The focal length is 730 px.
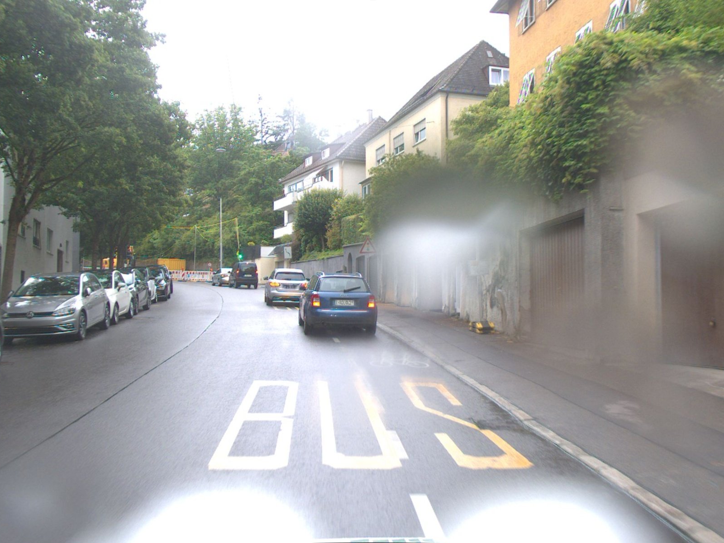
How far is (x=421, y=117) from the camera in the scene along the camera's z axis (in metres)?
46.3

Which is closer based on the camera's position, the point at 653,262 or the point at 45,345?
the point at 653,262

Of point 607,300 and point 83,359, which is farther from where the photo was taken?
point 83,359

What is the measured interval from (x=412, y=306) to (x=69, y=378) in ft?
58.9

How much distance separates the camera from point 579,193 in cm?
1262

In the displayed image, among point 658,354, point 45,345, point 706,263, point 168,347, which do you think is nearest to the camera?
point 706,263

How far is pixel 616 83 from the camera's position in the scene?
1122 cm

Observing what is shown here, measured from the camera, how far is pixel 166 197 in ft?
124

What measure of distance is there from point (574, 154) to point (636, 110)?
112 centimetres

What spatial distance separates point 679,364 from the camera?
1056 cm

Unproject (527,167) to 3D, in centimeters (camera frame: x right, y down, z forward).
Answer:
(318, -190, 1401)

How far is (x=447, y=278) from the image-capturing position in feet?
74.0

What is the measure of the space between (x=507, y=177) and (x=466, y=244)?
3578 millimetres

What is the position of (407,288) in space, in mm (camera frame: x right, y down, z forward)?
(1782, 655, 28781)

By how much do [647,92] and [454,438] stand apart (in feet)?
23.3

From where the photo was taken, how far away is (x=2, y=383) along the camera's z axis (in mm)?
10152

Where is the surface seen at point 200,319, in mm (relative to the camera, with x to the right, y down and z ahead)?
(-4773, 1341, 21686)

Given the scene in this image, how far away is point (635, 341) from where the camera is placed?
11.5 metres

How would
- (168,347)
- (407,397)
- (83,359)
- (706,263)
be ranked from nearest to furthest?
(407,397) < (706,263) < (83,359) < (168,347)

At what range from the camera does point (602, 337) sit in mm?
11671

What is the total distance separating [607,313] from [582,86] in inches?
138

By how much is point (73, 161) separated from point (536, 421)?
2164 centimetres

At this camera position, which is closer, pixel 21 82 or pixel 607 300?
pixel 607 300
